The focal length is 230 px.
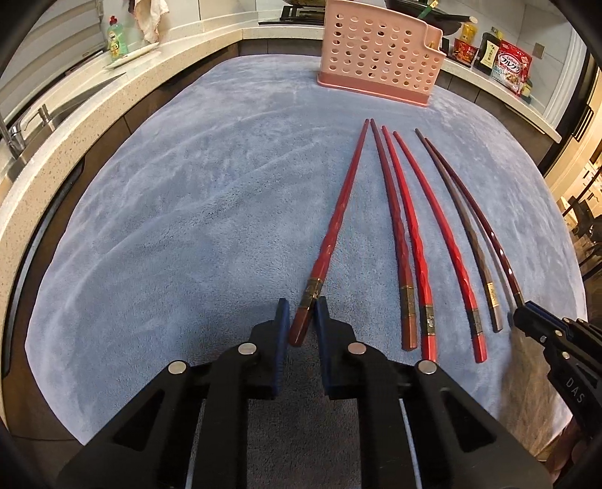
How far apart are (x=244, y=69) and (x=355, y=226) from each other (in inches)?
14.79

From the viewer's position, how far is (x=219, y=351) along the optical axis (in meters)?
0.11

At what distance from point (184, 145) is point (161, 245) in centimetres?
11.6

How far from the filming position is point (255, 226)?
0.15 metres

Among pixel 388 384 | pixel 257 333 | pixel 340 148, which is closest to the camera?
pixel 388 384

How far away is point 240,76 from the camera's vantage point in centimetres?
30.0

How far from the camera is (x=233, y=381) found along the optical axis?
0.06 metres

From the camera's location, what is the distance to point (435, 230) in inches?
6.36

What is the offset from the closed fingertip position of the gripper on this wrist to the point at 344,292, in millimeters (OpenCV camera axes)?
(26, -6, 3)

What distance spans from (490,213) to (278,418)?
256 millimetres

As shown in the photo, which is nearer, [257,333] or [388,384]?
[388,384]

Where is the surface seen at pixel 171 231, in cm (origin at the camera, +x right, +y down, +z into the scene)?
(-9.2, -0.9, 14.6)

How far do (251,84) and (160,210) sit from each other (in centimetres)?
24.8

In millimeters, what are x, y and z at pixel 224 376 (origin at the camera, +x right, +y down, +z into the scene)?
(-25, 42, 63)

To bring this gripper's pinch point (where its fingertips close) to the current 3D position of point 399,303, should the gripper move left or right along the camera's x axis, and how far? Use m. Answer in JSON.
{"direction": "right", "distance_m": 0.061}

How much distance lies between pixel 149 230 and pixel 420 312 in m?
0.20

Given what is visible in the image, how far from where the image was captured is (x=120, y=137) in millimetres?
246

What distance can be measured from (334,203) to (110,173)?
23.6 cm

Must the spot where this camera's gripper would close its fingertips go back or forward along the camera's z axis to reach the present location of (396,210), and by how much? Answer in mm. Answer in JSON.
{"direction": "forward", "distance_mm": 32}

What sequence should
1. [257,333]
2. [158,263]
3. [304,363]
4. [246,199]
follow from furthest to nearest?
1. [246,199]
2. [158,263]
3. [304,363]
4. [257,333]

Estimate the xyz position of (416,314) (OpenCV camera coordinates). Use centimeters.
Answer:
(7.2, 4.4, 12.7)

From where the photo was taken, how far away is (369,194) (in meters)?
0.17

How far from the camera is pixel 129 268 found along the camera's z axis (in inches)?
5.07

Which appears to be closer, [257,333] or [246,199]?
[257,333]

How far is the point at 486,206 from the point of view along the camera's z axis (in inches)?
7.23

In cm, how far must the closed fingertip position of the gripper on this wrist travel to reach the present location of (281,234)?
4.7

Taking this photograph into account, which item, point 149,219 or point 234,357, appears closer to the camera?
point 234,357
